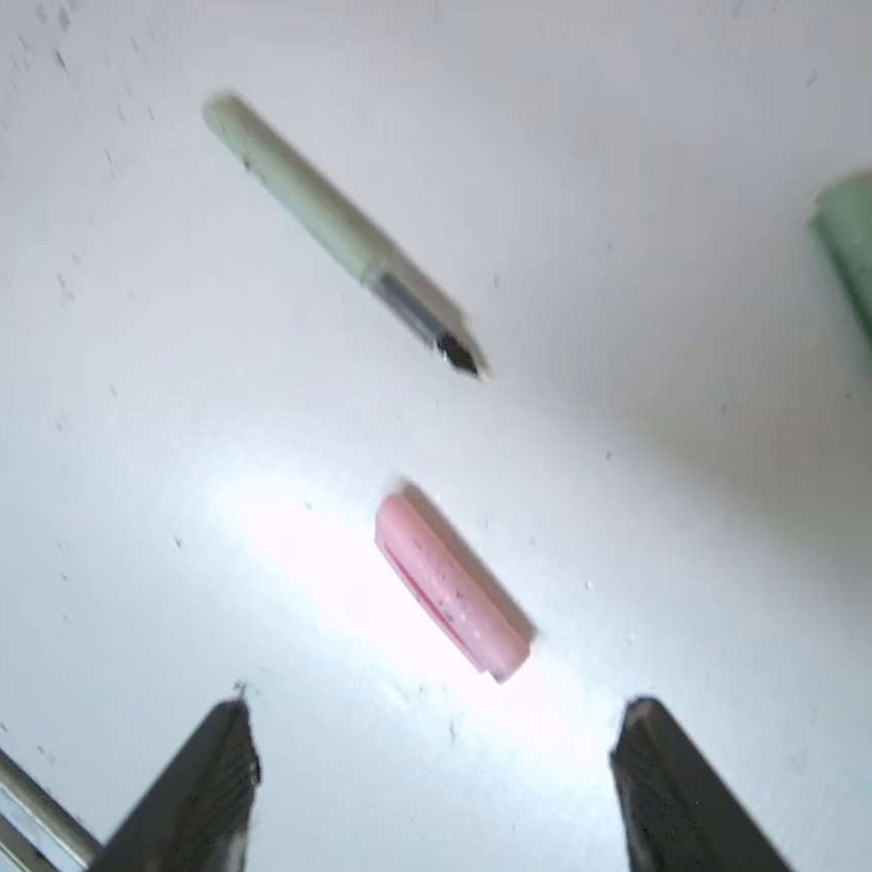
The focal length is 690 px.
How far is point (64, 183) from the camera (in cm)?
25.0
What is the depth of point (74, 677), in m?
0.241
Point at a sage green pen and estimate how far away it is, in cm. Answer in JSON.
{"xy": [353, 242], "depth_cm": 20.9}
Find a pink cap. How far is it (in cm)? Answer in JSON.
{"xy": [448, 590], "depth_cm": 19.5}
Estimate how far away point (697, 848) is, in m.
0.066
